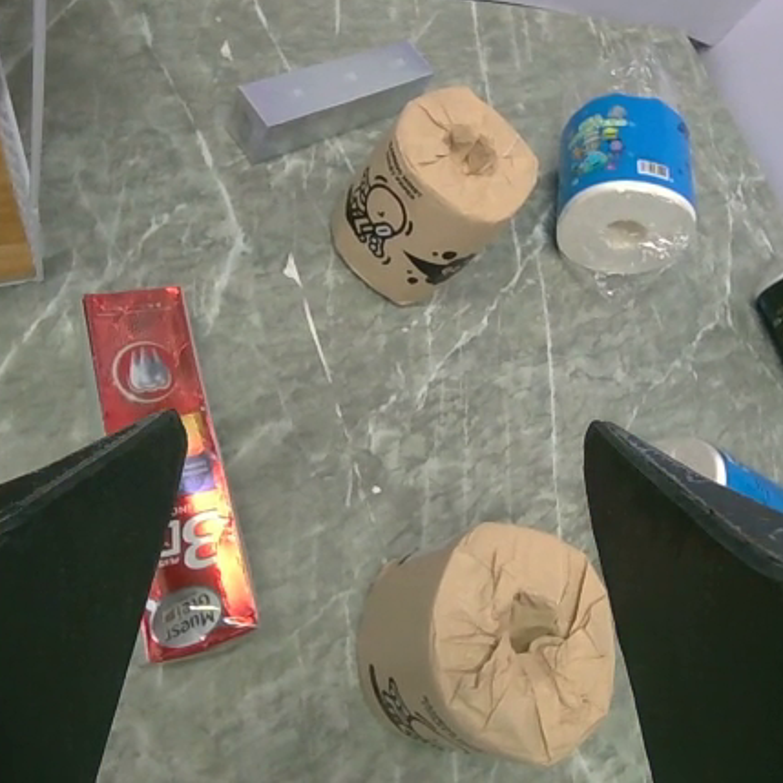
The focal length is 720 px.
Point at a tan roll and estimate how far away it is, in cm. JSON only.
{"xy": [486, 636], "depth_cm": 32.8}
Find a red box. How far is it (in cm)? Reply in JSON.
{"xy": [201, 605], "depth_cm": 35.3}
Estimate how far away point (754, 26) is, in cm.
85.1
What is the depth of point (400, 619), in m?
0.36
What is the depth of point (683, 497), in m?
0.10
